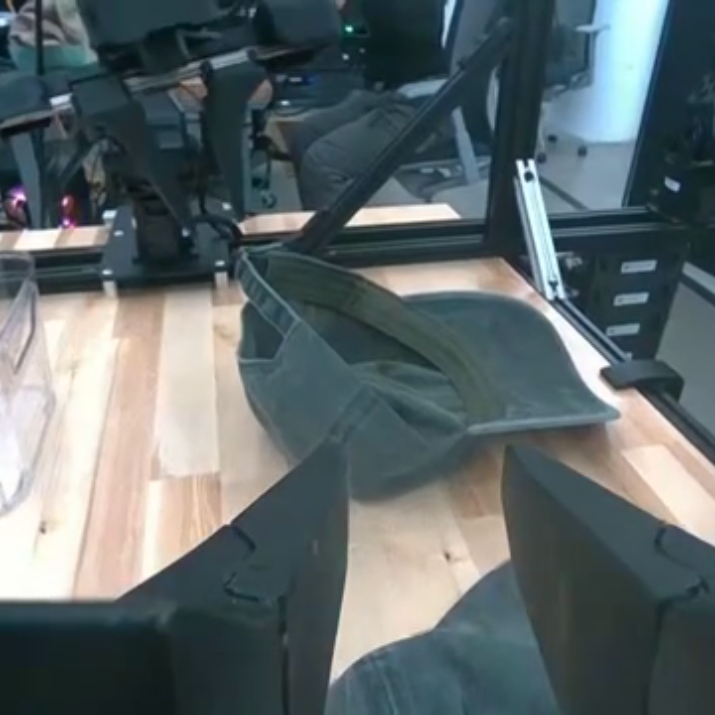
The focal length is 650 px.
Aligning the TCP with the hat at (453, 358) requires a shift to the right.
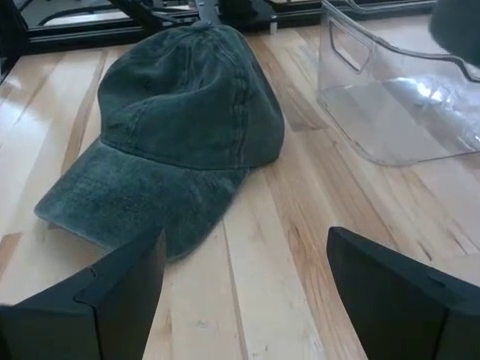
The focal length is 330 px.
Aligning the TCP with the hat at (191, 111) requires a shift to the left.
